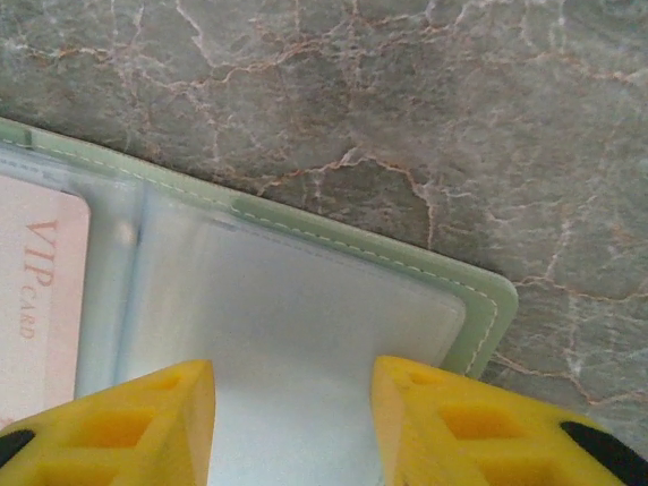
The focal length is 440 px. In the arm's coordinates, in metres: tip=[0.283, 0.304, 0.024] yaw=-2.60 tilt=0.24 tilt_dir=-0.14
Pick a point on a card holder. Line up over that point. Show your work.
Card holder: at (289, 296)
Where the gripper would land: (295, 364)
Error right in the picture: about -0.002 m
Error up in the picture: about 0.016 m
Picture right, in the arm's axes = (cos(yaw), sin(yaw)) = (cos(-2.60), sin(-2.60)) = (-0.857, -0.516)
Picture up, in the arm's axes = (-sin(yaw), cos(yaw)) = (0.516, -0.857)
Move = error right * picture right + error up * picture up = -0.002 * (-0.857, -0.516) + 0.016 * (0.516, -0.857) = (0.010, -0.013) m
Target = tip + move = (0.283, 0.304) + (0.010, -0.013) = (0.293, 0.291) m
Distance to move = sqrt(0.010^2 + (-0.013)^2) = 0.016 m
Lined up to begin with (within 0.02 m)? 0.016 < 0.02, so yes
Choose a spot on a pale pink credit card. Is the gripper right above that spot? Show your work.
Pale pink credit card: at (5, 239)
Where the gripper would land: (295, 364)
Error right in the picture: about -0.067 m
Error up in the picture: about 0.025 m
Picture right, in the arm's axes = (cos(yaw), sin(yaw)) = (cos(-2.60), sin(-2.60)) = (-0.857, -0.516)
Picture up, in the arm's axes = (-sin(yaw), cos(yaw)) = (0.516, -0.857)
Move = error right * picture right + error up * picture up = -0.067 * (-0.857, -0.516) + 0.025 * (0.516, -0.857) = (0.070, 0.013) m
Target = tip + move = (0.283, 0.304) + (0.070, 0.013) = (0.353, 0.317) m
Distance to move = sqrt(0.070^2 + 0.013^2) = 0.071 m
Lined up (within 0.02 m)? 0.071 >= 0.02, so no
